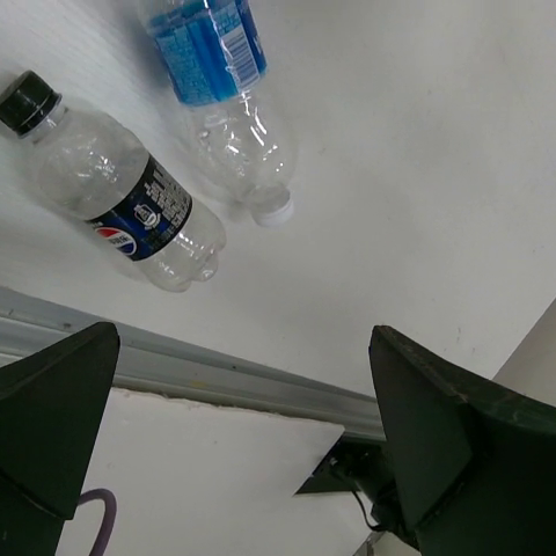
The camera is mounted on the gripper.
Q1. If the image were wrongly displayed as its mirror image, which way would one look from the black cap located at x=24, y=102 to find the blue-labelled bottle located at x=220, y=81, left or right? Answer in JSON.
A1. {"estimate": "left"}

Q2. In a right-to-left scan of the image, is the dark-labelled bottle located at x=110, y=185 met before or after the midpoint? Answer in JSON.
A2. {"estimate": "after"}

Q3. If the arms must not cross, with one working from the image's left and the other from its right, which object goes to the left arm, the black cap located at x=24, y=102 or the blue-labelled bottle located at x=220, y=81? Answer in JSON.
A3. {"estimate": "the black cap"}

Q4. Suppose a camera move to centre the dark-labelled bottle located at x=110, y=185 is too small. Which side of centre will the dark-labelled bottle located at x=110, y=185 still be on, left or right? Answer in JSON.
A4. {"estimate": "left"}

